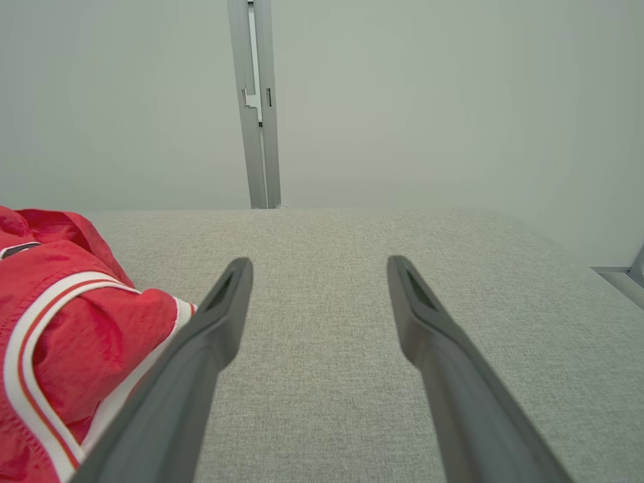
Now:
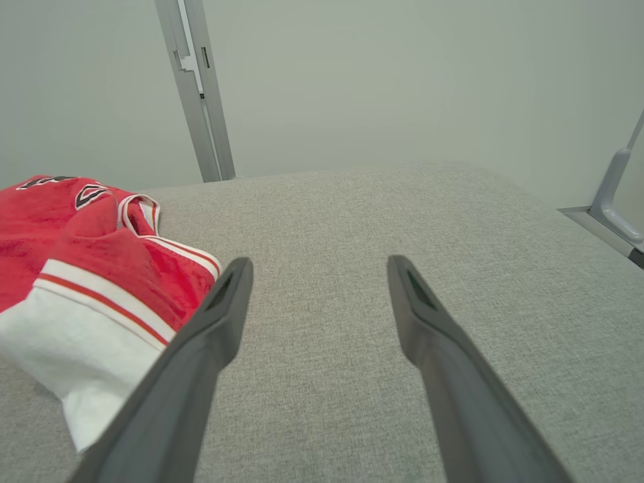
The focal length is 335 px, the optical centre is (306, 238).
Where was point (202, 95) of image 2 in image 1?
[260, 124]
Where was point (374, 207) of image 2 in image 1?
[415, 249]
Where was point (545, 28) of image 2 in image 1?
[592, 92]
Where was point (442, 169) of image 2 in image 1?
[481, 219]
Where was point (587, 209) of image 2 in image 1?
[626, 270]
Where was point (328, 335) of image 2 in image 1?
[368, 360]
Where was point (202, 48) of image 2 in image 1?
[267, 89]
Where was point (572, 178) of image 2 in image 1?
[613, 238]
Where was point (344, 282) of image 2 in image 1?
[385, 314]
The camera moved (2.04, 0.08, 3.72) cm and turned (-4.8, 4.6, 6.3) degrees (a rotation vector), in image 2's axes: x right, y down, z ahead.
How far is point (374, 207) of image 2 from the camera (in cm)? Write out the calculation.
In image 1: (415, 249)
Lens distortion: small
Without the rotation = (415, 249) rotated by (4.8, -4.6, -6.3) degrees = (385, 211)
Disparity in x = 385 - 374 = 11 px
Pixels from centre = 385 - 306 = 79 px
Depth = (focal length · move right - pixels from centre · move ahead) / disparity = (335 · 2.04 - 79 · 3.72) / 11 = (683.4 - 293.88) / 11 = 389.52 / 11 = 35.4 cm
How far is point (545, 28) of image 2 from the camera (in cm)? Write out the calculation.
In image 1: (592, 92)
Lens distortion: too large to triangulate
Estimated depth ≈ 63.8 cm
